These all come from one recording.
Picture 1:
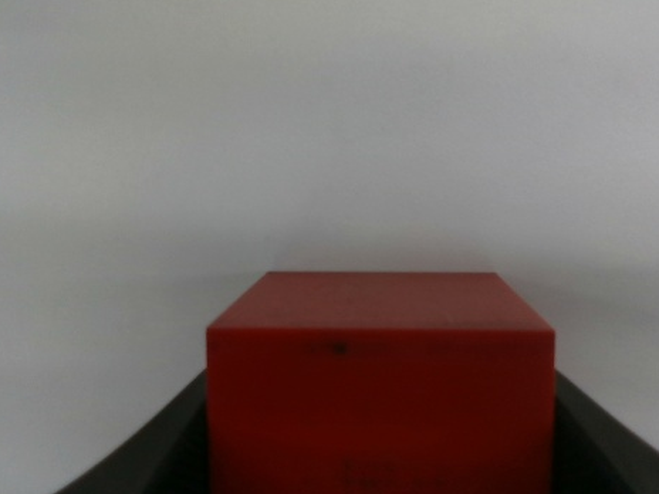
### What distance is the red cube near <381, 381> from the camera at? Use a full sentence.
The camera sees the red cube near <381, 381> at a depth of 9.0 cm.

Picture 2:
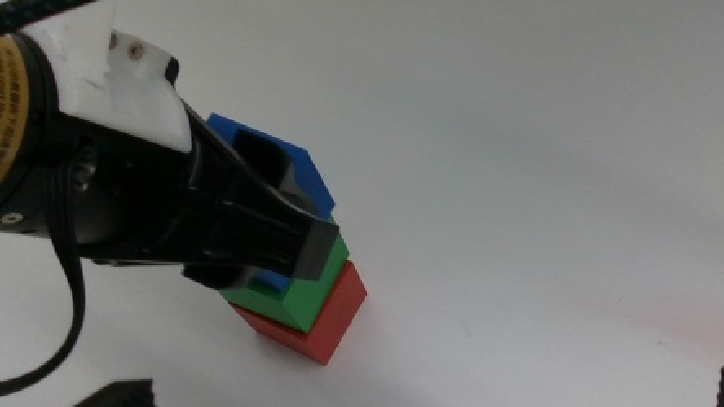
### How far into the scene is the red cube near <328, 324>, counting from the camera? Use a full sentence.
The red cube near <328, 324> appears at a camera distance of 39.4 cm.

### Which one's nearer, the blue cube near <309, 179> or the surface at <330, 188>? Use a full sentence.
Between the blue cube near <309, 179> and the surface at <330, 188>, the one more in the foreground is the blue cube near <309, 179>.

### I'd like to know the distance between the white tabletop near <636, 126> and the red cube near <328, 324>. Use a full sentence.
The estimated distance from the red cube near <328, 324> to the white tabletop near <636, 126> is 23.0 cm.

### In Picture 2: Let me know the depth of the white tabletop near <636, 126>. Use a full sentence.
Relative to the camera, the white tabletop near <636, 126> sits at a depth of 45.5 cm.

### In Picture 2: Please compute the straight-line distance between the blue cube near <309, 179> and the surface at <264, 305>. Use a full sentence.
The real-world distance between the blue cube near <309, 179> and the surface at <264, 305> is approximately 7.3 cm.

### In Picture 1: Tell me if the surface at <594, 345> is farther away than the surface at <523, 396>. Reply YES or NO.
YES

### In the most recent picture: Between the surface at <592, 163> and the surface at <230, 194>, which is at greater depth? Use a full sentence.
Between the surface at <592, 163> and the surface at <230, 194>, the one lying at greater depth is the surface at <592, 163>.

